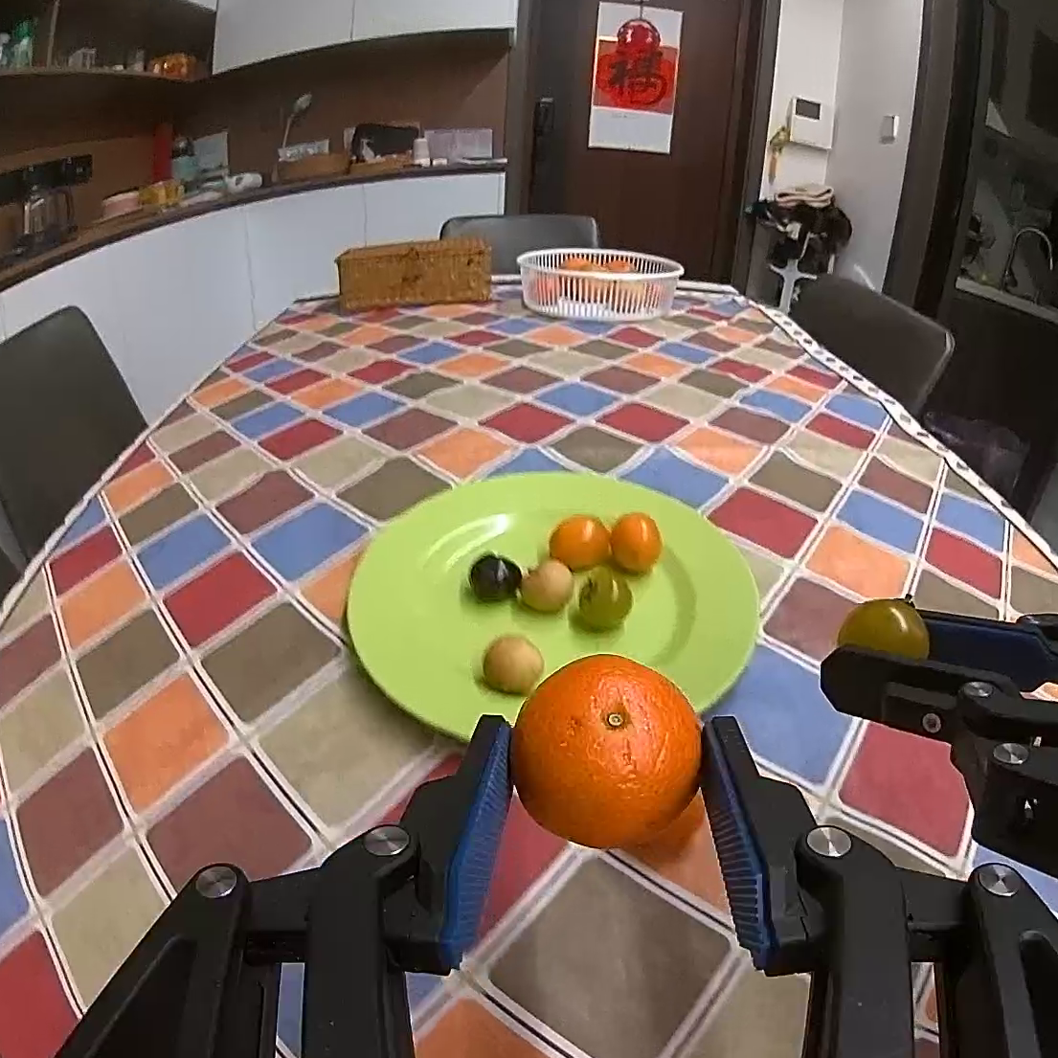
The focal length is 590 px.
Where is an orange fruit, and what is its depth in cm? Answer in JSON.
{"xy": [604, 736], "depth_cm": 10.3}
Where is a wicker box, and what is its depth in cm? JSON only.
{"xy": [450, 270], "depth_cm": 81.4}
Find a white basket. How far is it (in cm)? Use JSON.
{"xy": [562, 291], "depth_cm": 79.4}
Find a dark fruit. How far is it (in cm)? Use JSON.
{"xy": [493, 576], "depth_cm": 30.6}
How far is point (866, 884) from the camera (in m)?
0.065
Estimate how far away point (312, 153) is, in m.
1.472
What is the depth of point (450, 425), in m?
0.491
